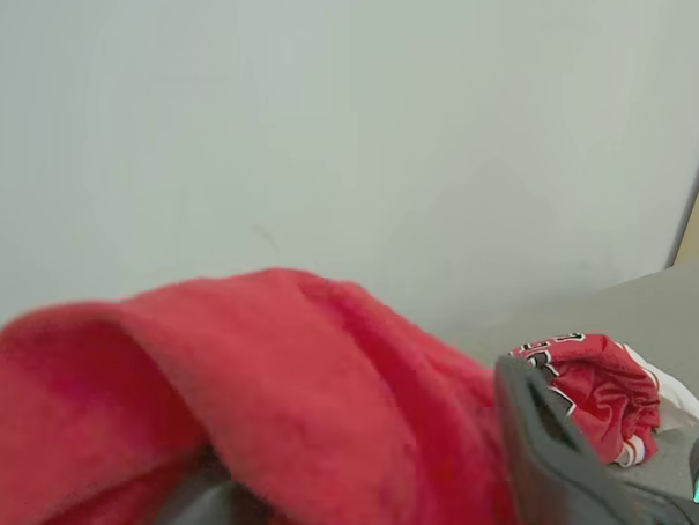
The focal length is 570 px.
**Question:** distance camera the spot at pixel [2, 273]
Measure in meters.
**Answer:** 0.555 m.

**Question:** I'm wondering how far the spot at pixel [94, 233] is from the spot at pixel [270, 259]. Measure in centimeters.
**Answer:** It's about 22.1 cm.

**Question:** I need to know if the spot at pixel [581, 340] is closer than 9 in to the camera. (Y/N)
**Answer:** N

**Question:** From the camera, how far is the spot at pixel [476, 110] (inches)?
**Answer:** Roughly 36.1 in.

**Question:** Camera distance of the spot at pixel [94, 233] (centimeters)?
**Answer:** 60.1 cm.

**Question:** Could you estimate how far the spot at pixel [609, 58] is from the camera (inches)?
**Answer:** 43.6 in.

